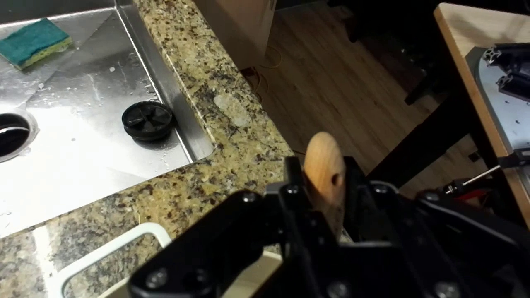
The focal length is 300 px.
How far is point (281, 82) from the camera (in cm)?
164.9
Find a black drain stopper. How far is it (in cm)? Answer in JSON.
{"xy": [147, 120], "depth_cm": 54.3}
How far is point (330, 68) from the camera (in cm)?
176.2
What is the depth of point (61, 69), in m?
0.595
